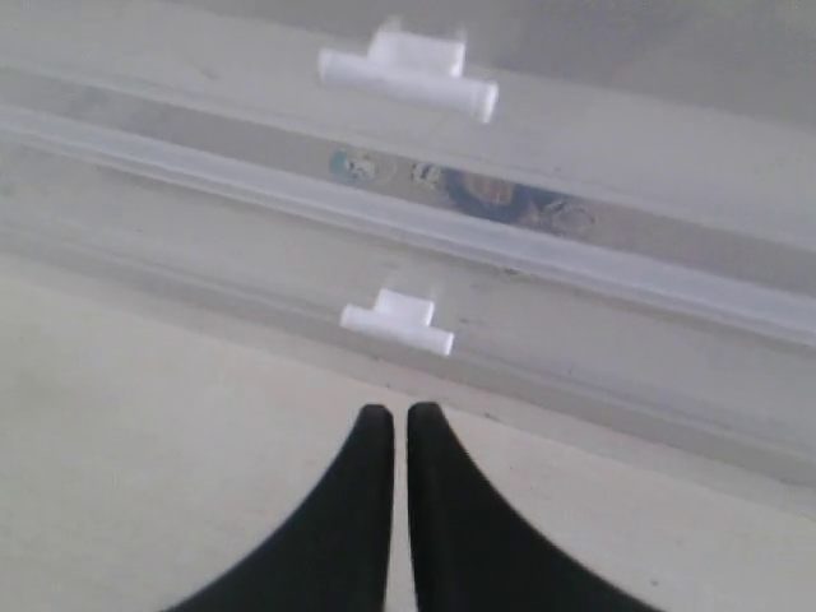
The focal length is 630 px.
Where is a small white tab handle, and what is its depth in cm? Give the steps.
Position in the image: (400, 318)
Opposite edges: (394, 339), (406, 296)
Size in the image = √((406 - 394)² + (339 - 296)²) = 45 px
Actual size ≈ 1.2 cm
Distance from the camera = focal length × actual size / size in the image = 630 × 1.2 / 45 = 16.8 cm
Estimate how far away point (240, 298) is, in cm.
20.6
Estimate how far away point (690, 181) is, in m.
0.12
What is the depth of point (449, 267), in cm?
18.9
